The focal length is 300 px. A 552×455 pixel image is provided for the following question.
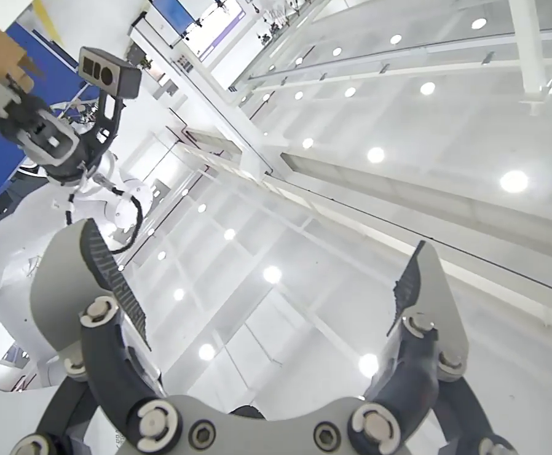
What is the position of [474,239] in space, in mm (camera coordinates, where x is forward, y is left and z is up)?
(3895, -2611, -159)

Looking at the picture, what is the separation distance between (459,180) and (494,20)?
2627mm

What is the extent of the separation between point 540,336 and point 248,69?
784.3 centimetres

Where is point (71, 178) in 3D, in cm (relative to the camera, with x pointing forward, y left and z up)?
(32.7, 23.8, 5.7)

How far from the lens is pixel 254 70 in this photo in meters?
7.576

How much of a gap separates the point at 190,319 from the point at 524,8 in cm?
669.2

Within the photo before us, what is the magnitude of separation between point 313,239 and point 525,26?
13.511 feet

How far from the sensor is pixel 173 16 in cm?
539.3

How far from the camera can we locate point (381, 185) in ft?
17.585

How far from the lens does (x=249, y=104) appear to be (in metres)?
8.153

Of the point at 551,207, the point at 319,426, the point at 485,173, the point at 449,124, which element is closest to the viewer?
the point at 319,426

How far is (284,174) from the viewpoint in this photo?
24.818 feet

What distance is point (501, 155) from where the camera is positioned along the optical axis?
3.633 m

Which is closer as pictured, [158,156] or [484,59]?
[484,59]

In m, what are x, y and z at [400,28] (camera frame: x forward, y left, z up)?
(5.697, -2.424, 3.878)

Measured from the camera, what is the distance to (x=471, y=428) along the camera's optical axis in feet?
0.220

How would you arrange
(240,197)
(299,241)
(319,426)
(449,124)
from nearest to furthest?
1. (319,426)
2. (449,124)
3. (299,241)
4. (240,197)

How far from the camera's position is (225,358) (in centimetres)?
540.9

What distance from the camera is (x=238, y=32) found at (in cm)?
724.0

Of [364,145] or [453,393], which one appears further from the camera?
[364,145]

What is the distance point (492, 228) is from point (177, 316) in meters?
6.034

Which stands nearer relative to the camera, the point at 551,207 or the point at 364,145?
the point at 551,207

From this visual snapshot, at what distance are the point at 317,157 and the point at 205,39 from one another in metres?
3.919
